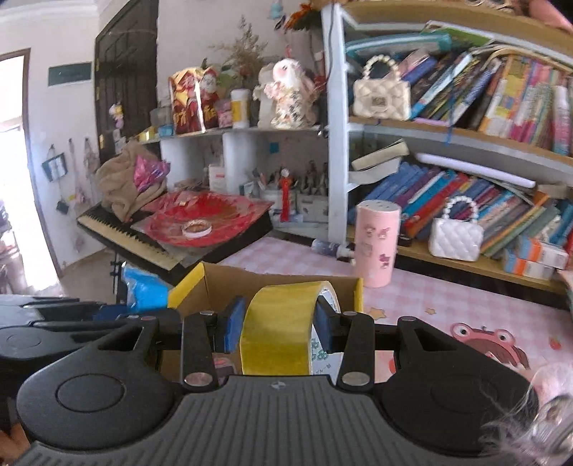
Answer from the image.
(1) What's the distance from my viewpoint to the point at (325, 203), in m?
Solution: Around 0.815m.
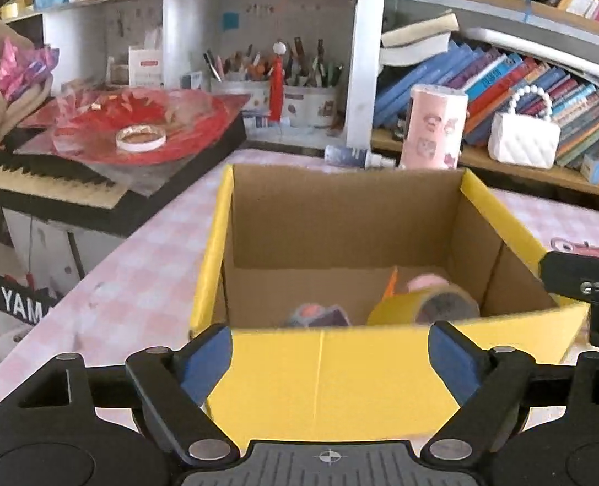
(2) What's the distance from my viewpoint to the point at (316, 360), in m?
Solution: Around 0.205m.
